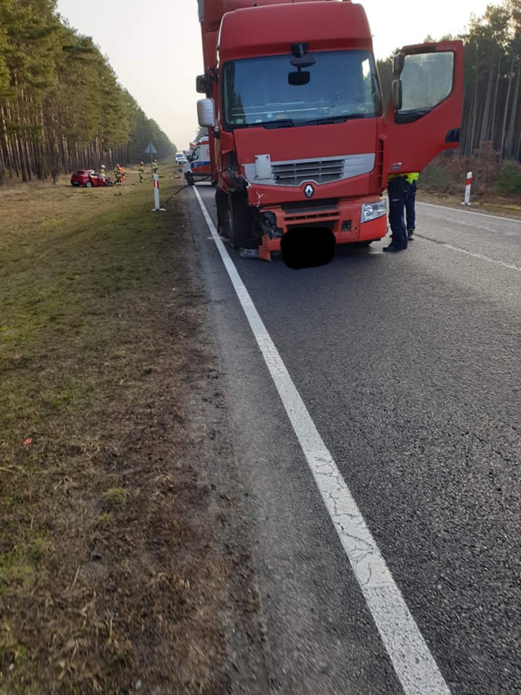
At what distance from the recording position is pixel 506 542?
6.93 feet

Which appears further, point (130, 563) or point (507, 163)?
point (507, 163)

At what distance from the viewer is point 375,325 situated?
486 centimetres

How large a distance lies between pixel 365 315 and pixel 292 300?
1.01 metres

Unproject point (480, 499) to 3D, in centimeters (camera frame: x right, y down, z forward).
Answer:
(104, 72, 238)

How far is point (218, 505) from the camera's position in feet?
7.95

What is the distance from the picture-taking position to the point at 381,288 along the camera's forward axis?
622 centimetres

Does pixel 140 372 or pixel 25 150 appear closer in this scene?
pixel 140 372

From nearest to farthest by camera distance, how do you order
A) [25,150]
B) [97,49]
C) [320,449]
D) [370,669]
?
[370,669], [320,449], [25,150], [97,49]

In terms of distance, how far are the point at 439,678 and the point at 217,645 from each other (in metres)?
0.72

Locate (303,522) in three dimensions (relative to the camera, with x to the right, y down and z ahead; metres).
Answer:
(0.20, 0.80, 2.29)

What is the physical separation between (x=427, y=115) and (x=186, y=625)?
7.24m

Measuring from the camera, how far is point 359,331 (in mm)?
4727

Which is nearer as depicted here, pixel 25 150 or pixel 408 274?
pixel 408 274

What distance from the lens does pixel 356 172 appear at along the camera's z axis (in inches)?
280

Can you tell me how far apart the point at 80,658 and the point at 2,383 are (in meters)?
2.73

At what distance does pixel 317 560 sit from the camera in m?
2.07

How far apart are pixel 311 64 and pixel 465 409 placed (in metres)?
5.85

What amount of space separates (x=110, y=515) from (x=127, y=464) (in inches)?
16.9

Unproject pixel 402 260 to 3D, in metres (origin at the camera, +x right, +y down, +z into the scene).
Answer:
(2.18, -1.33, 7.73)

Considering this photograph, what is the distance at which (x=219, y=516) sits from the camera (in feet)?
7.68

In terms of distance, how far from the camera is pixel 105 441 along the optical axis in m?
2.99

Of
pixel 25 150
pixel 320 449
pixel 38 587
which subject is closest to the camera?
pixel 38 587
